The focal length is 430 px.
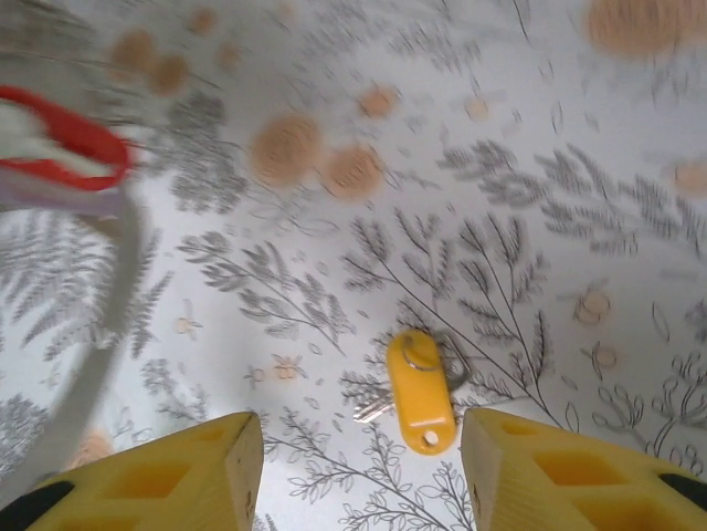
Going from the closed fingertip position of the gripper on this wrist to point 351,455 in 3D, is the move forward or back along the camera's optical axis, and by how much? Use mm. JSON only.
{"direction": "forward", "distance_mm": 87}

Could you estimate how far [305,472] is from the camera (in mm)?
184

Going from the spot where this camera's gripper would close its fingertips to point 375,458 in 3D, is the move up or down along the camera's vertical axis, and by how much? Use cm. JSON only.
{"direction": "down", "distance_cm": 4.4}

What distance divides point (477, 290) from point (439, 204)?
42 mm

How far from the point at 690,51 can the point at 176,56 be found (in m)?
0.269

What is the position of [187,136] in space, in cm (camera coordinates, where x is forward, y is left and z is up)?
(25.0, 9.9, 7.5)

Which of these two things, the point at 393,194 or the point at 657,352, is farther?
the point at 393,194

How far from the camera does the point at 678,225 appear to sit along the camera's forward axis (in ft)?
0.528

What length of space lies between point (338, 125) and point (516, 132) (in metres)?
0.086

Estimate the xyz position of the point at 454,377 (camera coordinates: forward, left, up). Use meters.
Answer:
(0.174, -0.040, -0.045)

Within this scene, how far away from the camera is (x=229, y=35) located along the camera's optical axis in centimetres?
25.7

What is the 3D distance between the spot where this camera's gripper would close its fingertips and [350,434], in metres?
0.096

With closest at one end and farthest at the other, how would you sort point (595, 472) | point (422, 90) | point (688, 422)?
1. point (595, 472)
2. point (688, 422)
3. point (422, 90)

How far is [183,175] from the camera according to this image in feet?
0.798

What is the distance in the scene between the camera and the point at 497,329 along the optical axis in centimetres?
17.3

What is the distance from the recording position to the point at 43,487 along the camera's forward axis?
0.206 feet

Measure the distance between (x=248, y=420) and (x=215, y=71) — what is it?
232mm

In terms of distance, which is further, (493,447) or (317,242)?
(317,242)

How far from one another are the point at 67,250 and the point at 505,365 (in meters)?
0.255

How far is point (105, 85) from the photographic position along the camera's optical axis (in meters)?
0.283

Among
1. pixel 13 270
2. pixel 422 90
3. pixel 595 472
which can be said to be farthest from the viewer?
pixel 13 270

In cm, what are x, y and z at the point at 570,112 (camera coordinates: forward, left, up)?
(18.3, -9.2, 6.5)

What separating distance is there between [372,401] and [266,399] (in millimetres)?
50

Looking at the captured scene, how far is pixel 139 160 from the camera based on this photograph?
257 mm

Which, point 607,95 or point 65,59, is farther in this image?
point 65,59

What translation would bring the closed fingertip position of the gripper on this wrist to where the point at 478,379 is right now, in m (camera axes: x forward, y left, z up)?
(0.078, -0.047, -0.010)

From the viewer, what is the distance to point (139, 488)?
70mm
